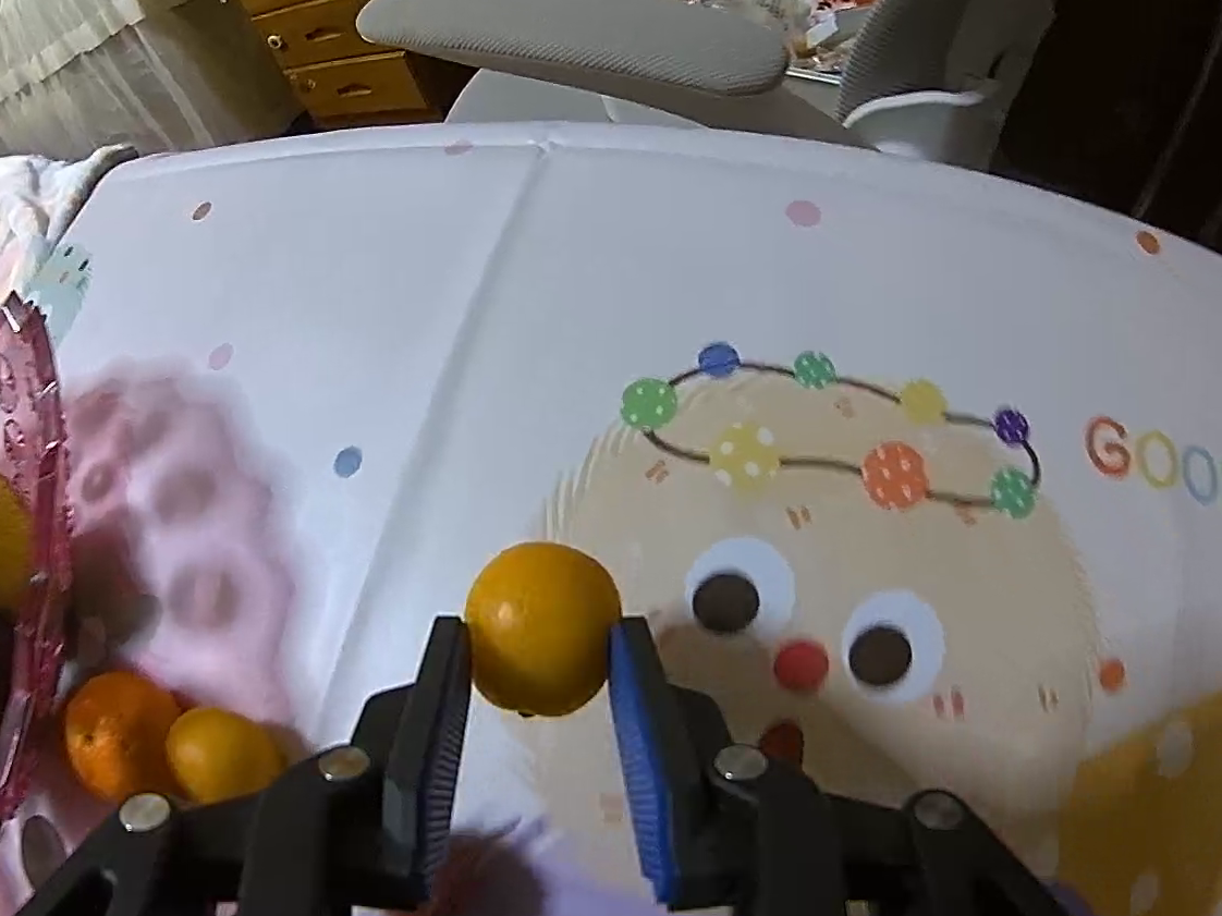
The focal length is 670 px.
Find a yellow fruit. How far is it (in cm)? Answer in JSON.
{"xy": [538, 614], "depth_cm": 11.8}
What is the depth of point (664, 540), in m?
0.179
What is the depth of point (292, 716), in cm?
18.3
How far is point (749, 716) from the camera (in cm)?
15.5
